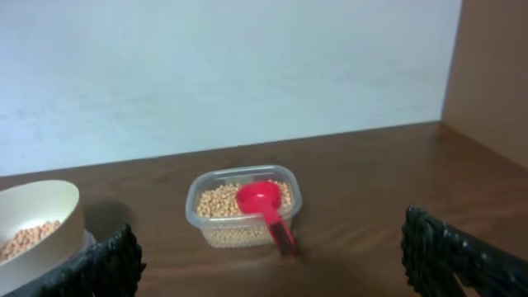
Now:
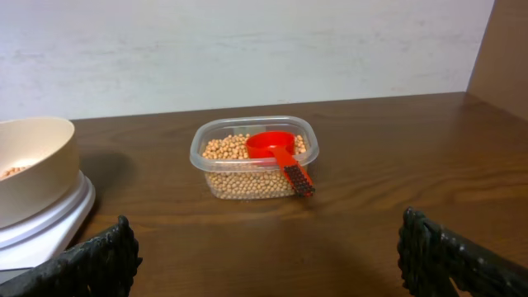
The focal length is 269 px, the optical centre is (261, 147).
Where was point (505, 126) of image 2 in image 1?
[472, 157]
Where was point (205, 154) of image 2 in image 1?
[199, 208]
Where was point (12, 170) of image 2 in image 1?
[20, 232]
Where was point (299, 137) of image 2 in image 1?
[284, 184]
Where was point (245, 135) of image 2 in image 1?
[235, 185]
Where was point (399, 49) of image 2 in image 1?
[374, 87]
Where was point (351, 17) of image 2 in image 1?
[328, 62]
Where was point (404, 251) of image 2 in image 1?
on the gripper
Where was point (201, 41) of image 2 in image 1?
[191, 91]
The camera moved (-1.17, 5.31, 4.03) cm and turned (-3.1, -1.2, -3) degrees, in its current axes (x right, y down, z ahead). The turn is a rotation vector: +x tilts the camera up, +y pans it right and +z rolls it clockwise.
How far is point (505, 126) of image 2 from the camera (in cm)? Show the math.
Match in image 1: (472, 157)
Lens distortion: small
Corrected for the turn = (472, 157) rotated by (3.1, 1.2, 3) degrees = (480, 154)
Parallax in y = 154 - 126 = 28 px
Pixels from centre = 154 - 147 = 7 px
Depth = (focal length * move down - pixels from centre * move ahead) / parallax = (269 * 5.31 - 7 * 4.03) / 28 = (1428.39 - 28.21) / 28 = 1400.18 / 28 = 50.0 cm
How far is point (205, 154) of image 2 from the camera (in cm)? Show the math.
Match in image 1: (199, 208)
Lens distortion: small
Corrected for the turn = (199, 208) rotated by (3.1, 1.2, 3) degrees = (203, 190)
Parallax in y = 190 - 154 = 36 px
Pixels from centre = 190 - 147 = 43 px
Depth = (focal length * move down - pixels from centre * move ahead) / parallax = (269 * 5.31 - 43 * 4.03) / 36 = (1428.39 - 173.29) / 36 = 1255.1 / 36 = 34.9 cm
